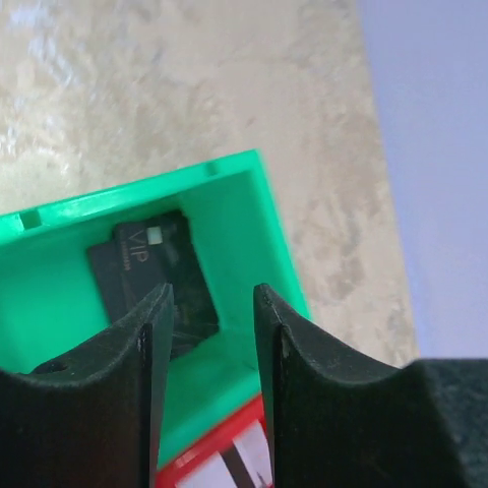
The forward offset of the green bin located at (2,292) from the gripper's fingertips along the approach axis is 3 cm.
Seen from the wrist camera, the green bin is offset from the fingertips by 11 cm left.
